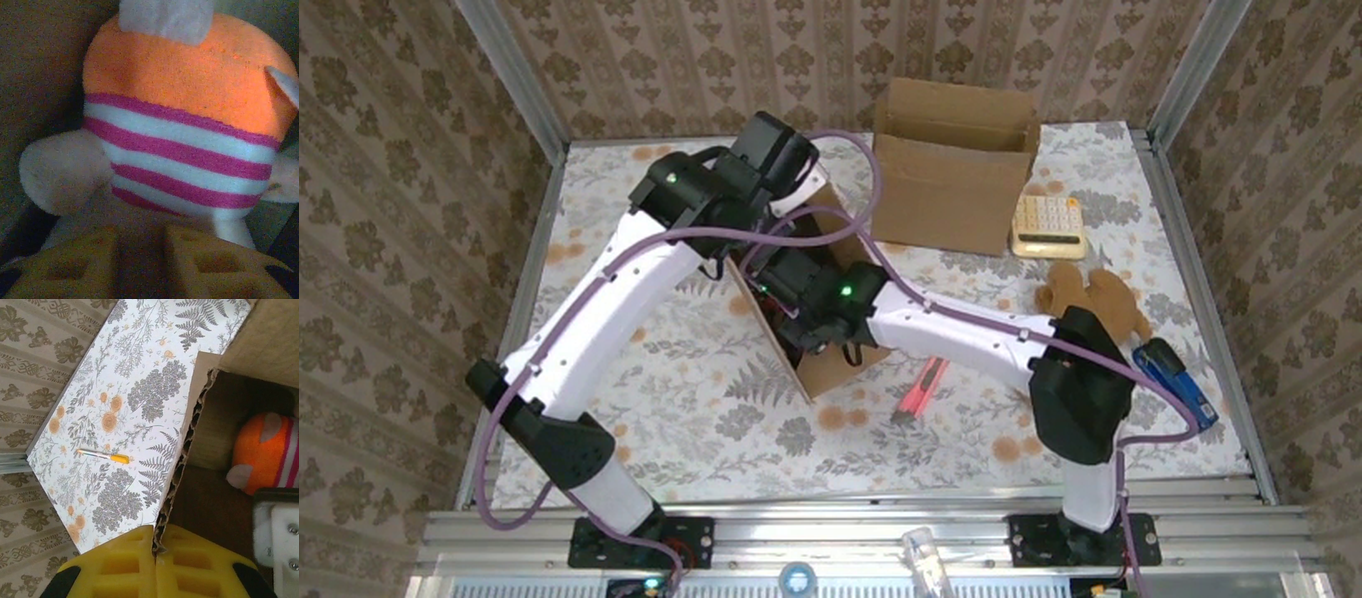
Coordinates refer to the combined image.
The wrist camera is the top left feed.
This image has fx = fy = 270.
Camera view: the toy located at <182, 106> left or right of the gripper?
right
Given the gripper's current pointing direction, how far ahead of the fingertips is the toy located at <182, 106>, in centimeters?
~0.6 cm
